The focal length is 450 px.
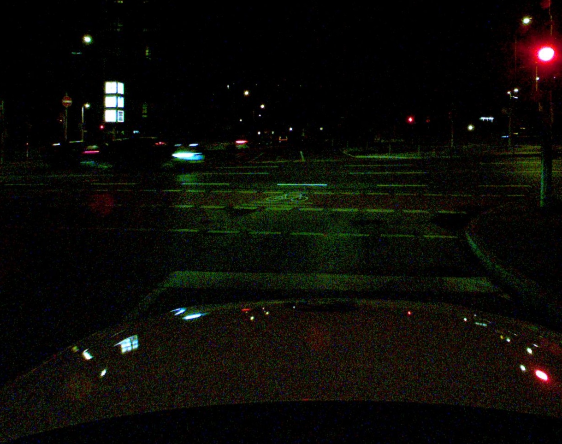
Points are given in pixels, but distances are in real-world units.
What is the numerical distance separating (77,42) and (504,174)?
60.3 meters

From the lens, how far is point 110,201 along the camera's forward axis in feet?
34.9

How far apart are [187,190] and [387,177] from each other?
6755mm

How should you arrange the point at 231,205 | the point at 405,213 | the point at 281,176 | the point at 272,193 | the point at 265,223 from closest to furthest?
1. the point at 265,223
2. the point at 405,213
3. the point at 231,205
4. the point at 272,193
5. the point at 281,176

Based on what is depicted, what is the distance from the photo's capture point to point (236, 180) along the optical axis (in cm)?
1490

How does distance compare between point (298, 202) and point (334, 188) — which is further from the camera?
point (334, 188)

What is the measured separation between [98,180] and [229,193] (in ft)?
21.6

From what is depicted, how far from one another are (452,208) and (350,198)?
2338 millimetres

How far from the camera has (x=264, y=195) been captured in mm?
11349

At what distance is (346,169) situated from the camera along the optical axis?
18.1 m

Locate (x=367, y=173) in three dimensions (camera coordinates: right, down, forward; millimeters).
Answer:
(3197, -1748, 16475)

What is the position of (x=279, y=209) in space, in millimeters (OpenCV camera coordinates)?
(-29, -251, 9274)

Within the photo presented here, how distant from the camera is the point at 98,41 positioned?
5850 centimetres

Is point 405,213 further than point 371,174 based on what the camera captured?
No

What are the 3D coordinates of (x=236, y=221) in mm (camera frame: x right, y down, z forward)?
(-795, -25, 8225)

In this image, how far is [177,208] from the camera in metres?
9.64

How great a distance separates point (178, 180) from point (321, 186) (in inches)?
194

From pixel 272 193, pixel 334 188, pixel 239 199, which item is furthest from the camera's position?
pixel 334 188

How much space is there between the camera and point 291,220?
26.6 ft

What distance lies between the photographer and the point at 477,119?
193ft

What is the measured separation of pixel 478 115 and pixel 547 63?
56.7 meters

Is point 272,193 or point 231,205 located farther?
point 272,193

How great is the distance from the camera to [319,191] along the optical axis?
11.9 m
